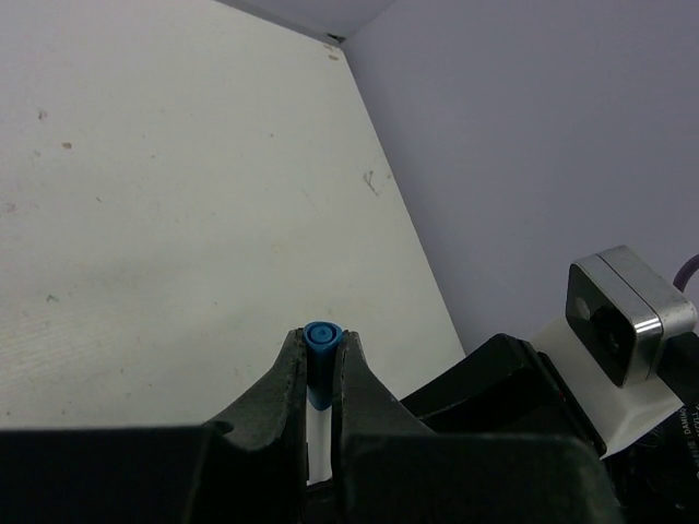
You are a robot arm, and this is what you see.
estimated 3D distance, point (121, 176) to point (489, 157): 580 millimetres
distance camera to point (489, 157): 733 millimetres
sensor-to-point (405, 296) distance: 670 millimetres
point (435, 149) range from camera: 779 millimetres
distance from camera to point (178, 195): 400 millimetres
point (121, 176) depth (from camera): 361 millimetres
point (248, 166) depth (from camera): 487 millimetres
